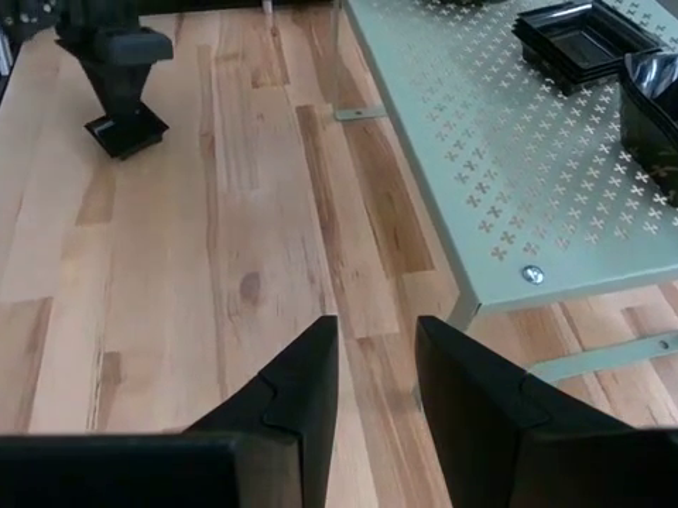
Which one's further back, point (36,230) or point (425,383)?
point (36,230)

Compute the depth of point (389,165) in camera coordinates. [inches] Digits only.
17.8

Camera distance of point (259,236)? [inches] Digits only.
15.7

